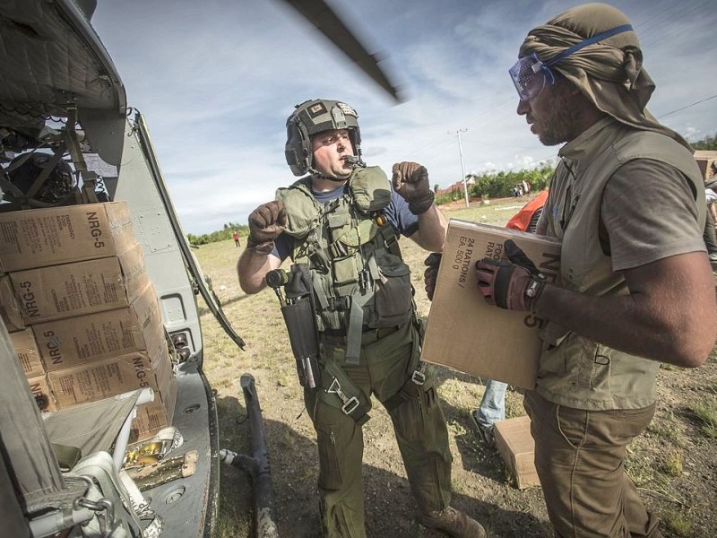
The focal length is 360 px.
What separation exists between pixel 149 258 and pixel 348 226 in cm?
226

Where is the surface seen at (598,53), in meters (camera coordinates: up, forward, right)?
(0.80, 1.35, 0.89)

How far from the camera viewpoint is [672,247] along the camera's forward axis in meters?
1.05

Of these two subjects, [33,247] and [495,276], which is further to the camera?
[33,247]

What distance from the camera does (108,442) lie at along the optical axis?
139cm

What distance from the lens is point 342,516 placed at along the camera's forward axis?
209 centimetres

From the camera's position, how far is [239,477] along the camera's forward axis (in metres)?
3.19

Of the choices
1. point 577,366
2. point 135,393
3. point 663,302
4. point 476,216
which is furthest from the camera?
point 476,216

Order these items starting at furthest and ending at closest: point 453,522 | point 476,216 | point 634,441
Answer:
point 476,216 → point 634,441 → point 453,522

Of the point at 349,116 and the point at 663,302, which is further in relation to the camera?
the point at 349,116

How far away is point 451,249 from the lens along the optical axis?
159cm

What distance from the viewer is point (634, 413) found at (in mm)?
1393

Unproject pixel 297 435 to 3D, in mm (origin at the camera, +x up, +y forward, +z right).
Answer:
(-1688, 3699, -623)

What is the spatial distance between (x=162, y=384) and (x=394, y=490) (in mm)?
1940

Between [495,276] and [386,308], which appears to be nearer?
[495,276]

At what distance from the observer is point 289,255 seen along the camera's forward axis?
244 cm

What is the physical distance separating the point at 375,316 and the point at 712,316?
4.62ft

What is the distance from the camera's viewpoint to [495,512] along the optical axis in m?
2.56

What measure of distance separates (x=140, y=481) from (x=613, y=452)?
7.63 feet

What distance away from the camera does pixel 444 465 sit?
2.28m

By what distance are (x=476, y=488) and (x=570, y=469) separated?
5.16ft

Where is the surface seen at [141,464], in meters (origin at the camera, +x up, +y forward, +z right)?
(-1.18, 2.20, -1.31)

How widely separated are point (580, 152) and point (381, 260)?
1131mm
